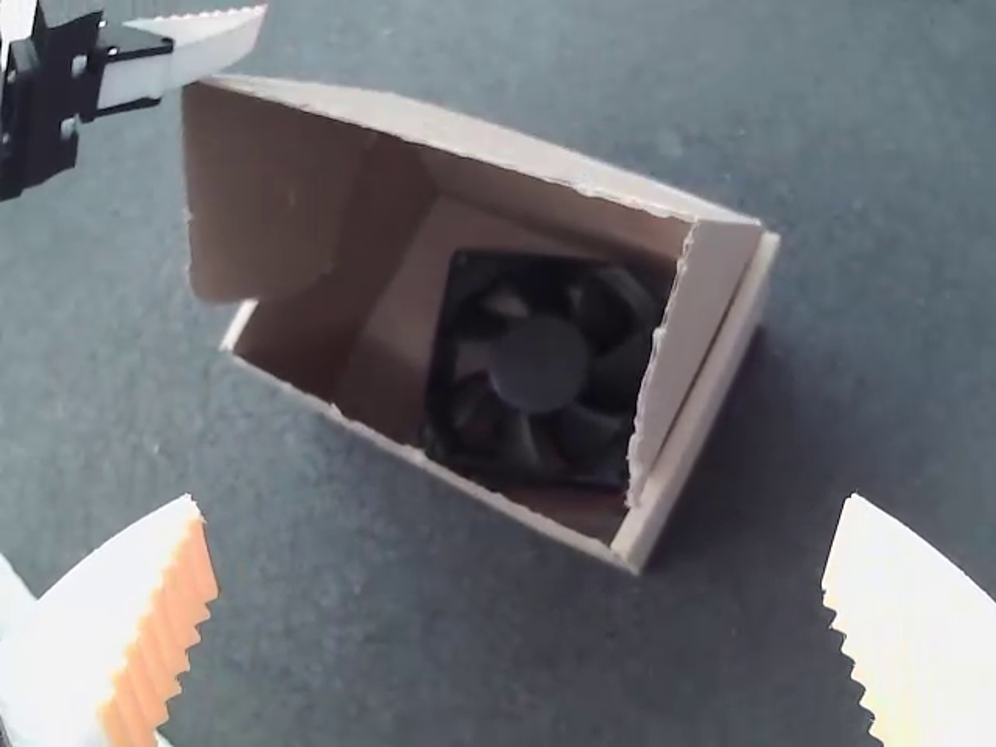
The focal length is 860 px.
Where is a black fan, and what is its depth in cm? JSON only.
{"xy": [540, 354], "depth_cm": 33.7}
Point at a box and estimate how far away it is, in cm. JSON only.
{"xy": [333, 198], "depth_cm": 34.2}
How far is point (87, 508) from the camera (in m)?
0.415
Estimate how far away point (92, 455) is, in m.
0.423
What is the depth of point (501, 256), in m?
0.353
